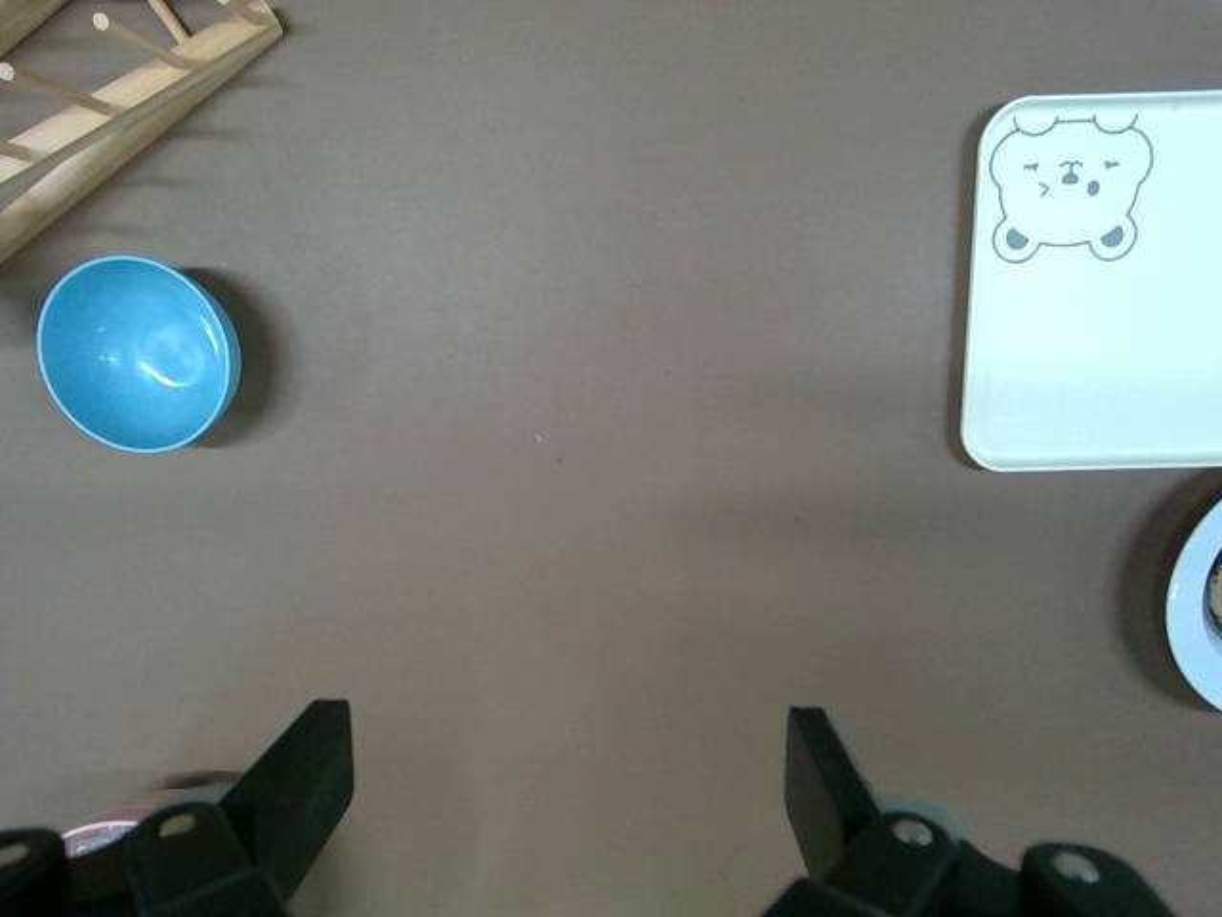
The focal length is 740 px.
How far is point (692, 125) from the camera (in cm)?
52.6
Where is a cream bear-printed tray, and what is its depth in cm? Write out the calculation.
Location: (1093, 371)
Edges: (1092, 96), (1092, 467)
Size in the image = 467 - 96 = 371 px
Physical size ≈ 26.7 cm
Distance from the camera = focal length × physical size / size in the image = 740 × 26.7 / 371 = 53.3 cm
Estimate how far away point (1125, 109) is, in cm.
51.7
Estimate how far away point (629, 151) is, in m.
0.529
